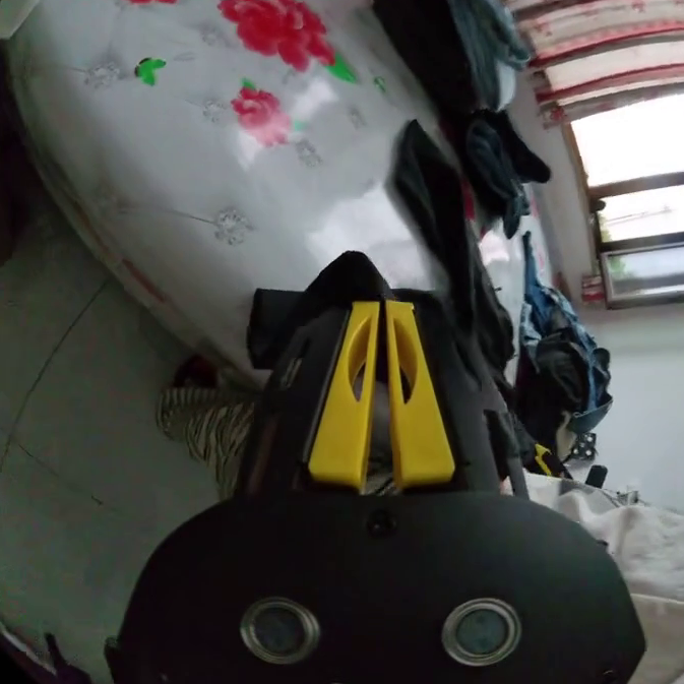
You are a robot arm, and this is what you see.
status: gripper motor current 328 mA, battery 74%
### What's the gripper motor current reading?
The gripper motor current is 328 mA.

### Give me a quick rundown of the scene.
A black gripper with yellow fingers is held over a shiny white surface printed with red flowers. Dark and denim clothes are lying along the far side, with a bright window and a striped curtain beyond. A pale tiled floor shows on the left.

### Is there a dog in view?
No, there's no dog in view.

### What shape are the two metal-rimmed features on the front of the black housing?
Round, like circles.

### camera to the bed cover at (201, 111) distance pls
197 millimetres

